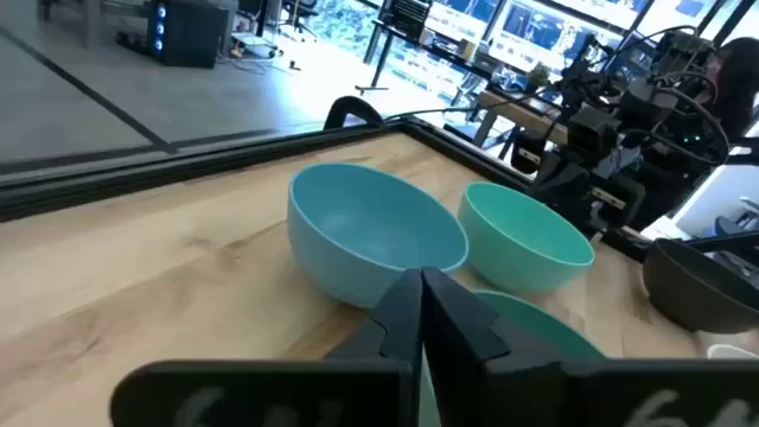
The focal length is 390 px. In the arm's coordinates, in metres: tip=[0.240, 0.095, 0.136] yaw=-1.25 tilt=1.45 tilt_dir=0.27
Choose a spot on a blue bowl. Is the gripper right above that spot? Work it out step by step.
Blue bowl: at (372, 229)
Spot straight below the gripper: below the picture
Error right in the picture ≈ 0.022 m
Error up in the picture ≈ 0.234 m
Picture right, in the arm's axes = (cos(yaw), sin(yaw)) = (cos(-1.25), sin(-1.25)) = (0.315, -0.949)
Picture up, in the arm's axes = (-sin(yaw), cos(yaw)) = (0.949, 0.315)
Move = error right * picture right + error up * picture up = 0.022 * (0.315, -0.949) + 0.234 * (0.949, 0.315) = (0.229, 0.053) m
Goal = tip + move = (0.240, 0.095) + (0.229, 0.053) = (0.469, 0.148) m
Distance to move = sqrt(0.229^2 + 0.053^2) = 0.235 m
Lined up (within 0.02 m)? 0.235 >= 0.02, so no
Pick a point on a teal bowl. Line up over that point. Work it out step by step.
Teal bowl: at (530, 253)
Spot straight below the gripper: below the picture
Error right in the picture ≈ 0.159 m
Error up in the picture ≈ 0.205 m
Picture right, in the arm's axes = (cos(yaw), sin(yaw)) = (cos(-1.25), sin(-1.25)) = (0.315, -0.949)
Picture up, in the arm's axes = (-sin(yaw), cos(yaw)) = (0.949, 0.315)
Move = error right * picture right + error up * picture up = 0.159 * (0.315, -0.949) + 0.205 * (0.949, 0.315) = (0.245, -0.086) m
Goal = tip + move = (0.240, 0.095) + (0.245, -0.086) = (0.485, 0.009) m
Distance to move = sqrt(0.245^2 + (-0.086)^2) = 0.260 m
Lined up already (within 0.02 m)? 0.260 >= 0.02, so no
